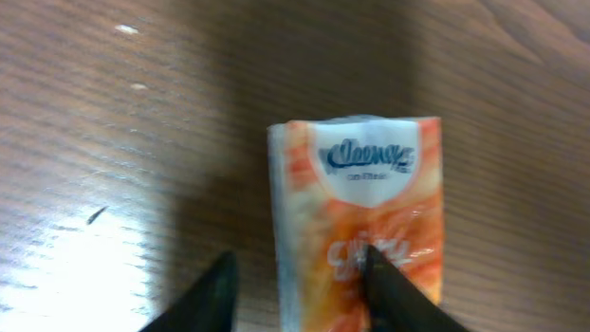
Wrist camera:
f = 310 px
(1) Relative to the camera, is point (534, 47) nearer than point (36, 251)?
Solution: no
(2) Relative to the camera, is point (531, 146) nearer than point (137, 31)?
Solution: no
(3) How far into the scene is point (64, 129), counting from the camera, in m? Roughly is fine.
Solution: ~0.09 m
(4) Would you say point (335, 265) sits under 0.2 m away from the camera?
Solution: yes
(5) How far off is point (36, 251) from point (534, 47), in m? Roughly is fine.
Solution: ~0.20 m
